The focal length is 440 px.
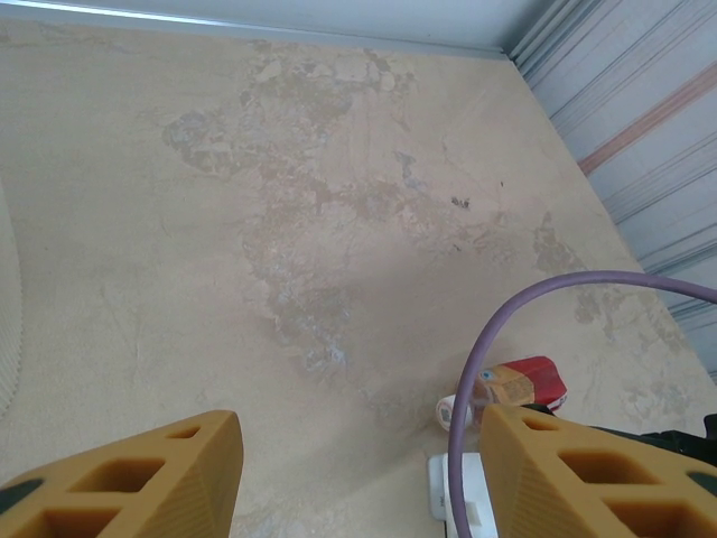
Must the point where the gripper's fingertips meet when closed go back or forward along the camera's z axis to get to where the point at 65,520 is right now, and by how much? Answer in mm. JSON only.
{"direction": "back", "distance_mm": 35}

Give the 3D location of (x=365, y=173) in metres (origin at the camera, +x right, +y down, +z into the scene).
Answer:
(0.014, -0.111, 0.521)

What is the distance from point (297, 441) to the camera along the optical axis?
1.169 feet

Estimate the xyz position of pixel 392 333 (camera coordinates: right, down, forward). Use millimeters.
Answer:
(39, 68, 441)

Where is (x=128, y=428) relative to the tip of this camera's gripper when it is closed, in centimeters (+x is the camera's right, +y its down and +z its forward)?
(-16.2, 8.2, 21.6)

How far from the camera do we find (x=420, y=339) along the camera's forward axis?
45.2 centimetres

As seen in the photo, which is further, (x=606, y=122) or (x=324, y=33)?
(x=606, y=122)

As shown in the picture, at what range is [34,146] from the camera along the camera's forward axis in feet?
1.20

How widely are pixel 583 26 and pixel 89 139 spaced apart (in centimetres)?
80.8

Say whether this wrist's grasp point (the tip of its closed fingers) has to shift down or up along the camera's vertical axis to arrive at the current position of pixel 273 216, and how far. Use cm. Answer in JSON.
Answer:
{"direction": "up", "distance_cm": 8.4}

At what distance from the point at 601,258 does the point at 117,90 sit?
67.2 cm

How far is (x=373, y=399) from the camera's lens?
401 millimetres

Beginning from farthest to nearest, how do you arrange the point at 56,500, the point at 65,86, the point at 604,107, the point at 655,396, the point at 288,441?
the point at 604,107 → the point at 655,396 → the point at 65,86 → the point at 288,441 → the point at 56,500

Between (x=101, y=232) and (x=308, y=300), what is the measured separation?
18.6cm

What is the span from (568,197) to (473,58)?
0.29 meters

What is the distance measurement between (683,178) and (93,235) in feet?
2.69

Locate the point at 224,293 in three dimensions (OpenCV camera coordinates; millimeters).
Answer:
(-114, 24, 384)

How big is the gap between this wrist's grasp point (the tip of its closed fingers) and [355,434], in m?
0.31

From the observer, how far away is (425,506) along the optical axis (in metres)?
0.38

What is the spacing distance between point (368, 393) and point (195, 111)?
0.34 m

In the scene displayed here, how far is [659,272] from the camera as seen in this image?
74.3 centimetres

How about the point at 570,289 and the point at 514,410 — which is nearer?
the point at 514,410

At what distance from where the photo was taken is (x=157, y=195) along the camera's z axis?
1.298 ft

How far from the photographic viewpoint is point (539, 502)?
6.5 cm

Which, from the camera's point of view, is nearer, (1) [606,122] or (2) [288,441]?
(2) [288,441]

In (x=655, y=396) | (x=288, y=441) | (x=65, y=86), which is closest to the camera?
(x=288, y=441)

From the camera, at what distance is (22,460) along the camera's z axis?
27.8cm
